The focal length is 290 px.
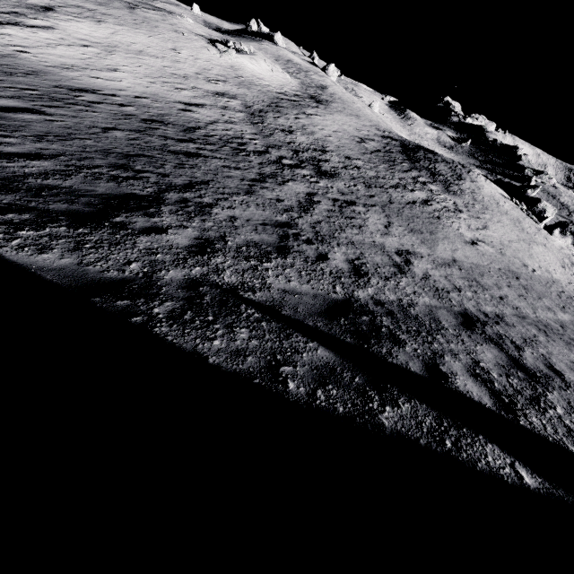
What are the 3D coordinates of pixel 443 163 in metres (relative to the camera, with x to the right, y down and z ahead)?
(16.37, -12.90, 30.02)

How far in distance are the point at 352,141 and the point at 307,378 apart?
28406mm

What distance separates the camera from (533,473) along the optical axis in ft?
10.5

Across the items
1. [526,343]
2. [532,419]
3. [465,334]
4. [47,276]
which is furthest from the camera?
[526,343]

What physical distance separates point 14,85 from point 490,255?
24072 millimetres

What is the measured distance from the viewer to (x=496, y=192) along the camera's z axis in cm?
2800

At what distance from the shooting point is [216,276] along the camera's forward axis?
527cm

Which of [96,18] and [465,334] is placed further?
[96,18]

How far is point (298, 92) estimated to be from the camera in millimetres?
37875

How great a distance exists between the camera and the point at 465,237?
1599cm

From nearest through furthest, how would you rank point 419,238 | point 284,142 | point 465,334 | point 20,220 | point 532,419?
point 532,419, point 20,220, point 465,334, point 419,238, point 284,142

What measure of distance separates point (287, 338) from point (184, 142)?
13015 mm

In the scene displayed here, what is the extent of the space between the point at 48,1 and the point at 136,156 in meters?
28.9

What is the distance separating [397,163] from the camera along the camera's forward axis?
2534 centimetres

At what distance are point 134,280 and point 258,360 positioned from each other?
94.9 inches

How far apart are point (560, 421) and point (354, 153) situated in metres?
23.6

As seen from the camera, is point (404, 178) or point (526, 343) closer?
point (526, 343)

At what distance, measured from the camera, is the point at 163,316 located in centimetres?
378

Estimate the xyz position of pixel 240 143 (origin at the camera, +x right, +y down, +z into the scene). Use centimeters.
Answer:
(-270, -842, 1680)

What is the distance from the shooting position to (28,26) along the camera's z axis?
1981 centimetres

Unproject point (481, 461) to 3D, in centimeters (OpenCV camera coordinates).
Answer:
(208, 187, 307)

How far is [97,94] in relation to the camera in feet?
50.4

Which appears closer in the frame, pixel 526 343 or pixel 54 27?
pixel 526 343
